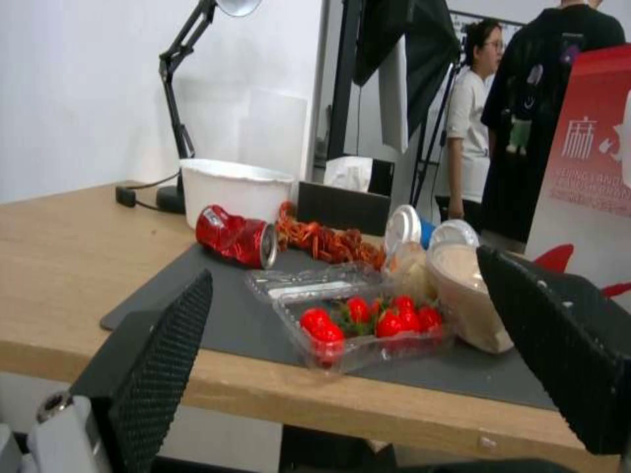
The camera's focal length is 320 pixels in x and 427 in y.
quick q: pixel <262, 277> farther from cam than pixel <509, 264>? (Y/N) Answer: Y
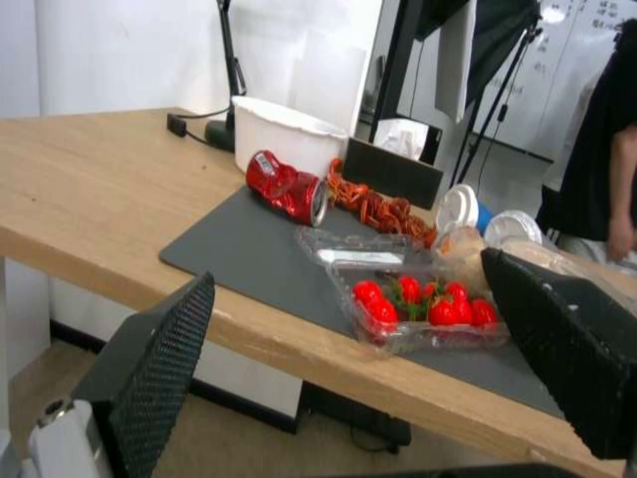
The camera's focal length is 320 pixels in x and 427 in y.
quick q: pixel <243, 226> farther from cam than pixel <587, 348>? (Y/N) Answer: Y
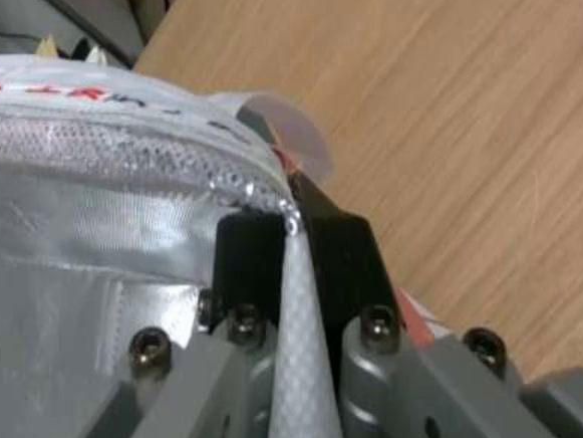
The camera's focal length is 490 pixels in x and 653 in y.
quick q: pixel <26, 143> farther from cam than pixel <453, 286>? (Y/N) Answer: N
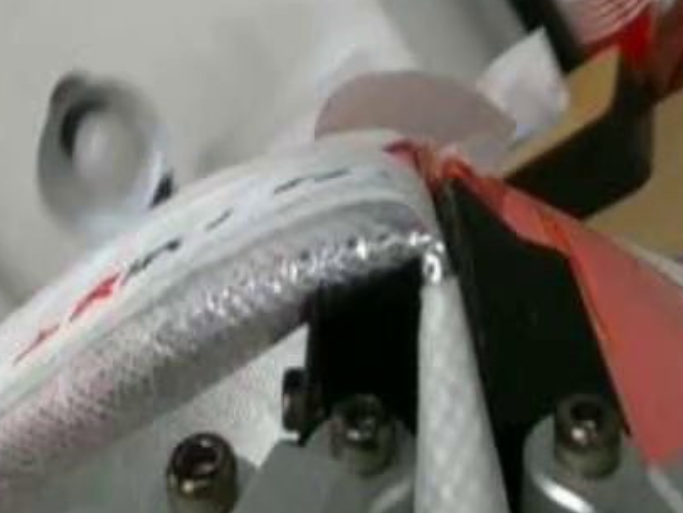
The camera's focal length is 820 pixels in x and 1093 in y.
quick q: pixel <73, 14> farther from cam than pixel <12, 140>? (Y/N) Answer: N
